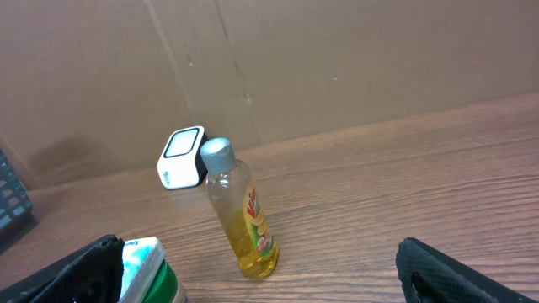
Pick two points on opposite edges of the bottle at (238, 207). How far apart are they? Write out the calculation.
True span: about 4.6 cm
Edges: (218, 215), (259, 200)
Span in the image = sqrt((259 - 218)^2 + (215 - 200)^2) = 44 px
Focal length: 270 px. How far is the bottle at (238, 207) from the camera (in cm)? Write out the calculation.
Depth = focal length * true span / span in the image = 270 * 4.6 / 44 = 28.2 cm
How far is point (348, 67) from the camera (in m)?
0.555
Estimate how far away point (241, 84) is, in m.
0.604
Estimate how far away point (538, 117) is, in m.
0.444
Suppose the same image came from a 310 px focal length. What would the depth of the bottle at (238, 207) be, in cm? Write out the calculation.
Depth = focal length * true span / span in the image = 310 * 4.6 / 44 = 32.4 cm
